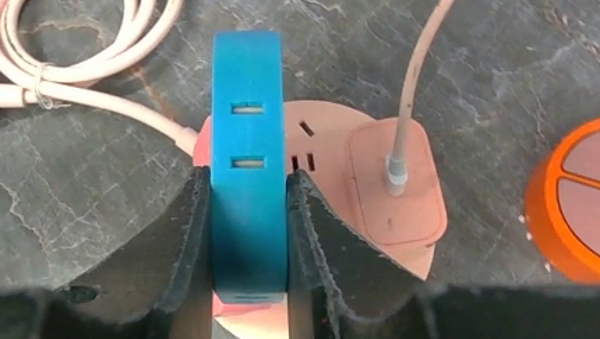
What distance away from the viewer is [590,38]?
27.8 centimetres

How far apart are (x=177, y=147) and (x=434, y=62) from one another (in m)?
0.126

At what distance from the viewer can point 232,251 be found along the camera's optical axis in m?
0.128

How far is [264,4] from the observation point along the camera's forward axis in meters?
0.296

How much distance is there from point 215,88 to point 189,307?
0.234ft

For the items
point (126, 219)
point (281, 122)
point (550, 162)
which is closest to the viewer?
point (281, 122)

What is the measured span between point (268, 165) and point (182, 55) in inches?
7.06

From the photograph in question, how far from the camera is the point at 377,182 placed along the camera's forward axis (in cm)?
20.8

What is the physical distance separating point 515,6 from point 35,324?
289mm

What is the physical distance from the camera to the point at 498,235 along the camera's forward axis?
26.0 centimetres

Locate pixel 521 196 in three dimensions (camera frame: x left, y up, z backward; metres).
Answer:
(-0.093, -0.011, -0.263)

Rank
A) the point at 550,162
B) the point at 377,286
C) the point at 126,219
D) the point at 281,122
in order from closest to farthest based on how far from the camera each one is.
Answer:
the point at 377,286 < the point at 281,122 < the point at 550,162 < the point at 126,219

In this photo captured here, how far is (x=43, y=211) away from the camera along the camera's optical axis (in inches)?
10.97

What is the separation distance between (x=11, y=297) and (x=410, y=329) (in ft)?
0.076

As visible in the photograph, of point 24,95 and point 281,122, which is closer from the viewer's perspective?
point 281,122

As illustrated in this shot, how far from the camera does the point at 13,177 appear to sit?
284 millimetres

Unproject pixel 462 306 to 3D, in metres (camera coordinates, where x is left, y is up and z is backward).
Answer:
(-0.009, -0.008, -0.036)

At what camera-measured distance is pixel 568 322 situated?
0.116ft

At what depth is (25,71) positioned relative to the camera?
28.4 cm

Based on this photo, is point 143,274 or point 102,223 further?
point 102,223

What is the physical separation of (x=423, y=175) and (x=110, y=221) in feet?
0.484

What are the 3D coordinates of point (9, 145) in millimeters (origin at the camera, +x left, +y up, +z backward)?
(144, 12, -288)
